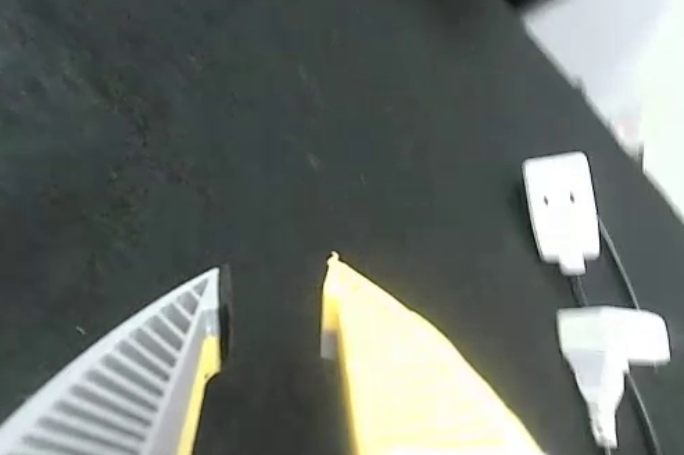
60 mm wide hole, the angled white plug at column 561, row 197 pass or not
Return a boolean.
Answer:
true
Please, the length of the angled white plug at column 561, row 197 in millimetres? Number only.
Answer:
59
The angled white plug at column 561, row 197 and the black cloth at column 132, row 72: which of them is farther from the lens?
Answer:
angled white plug
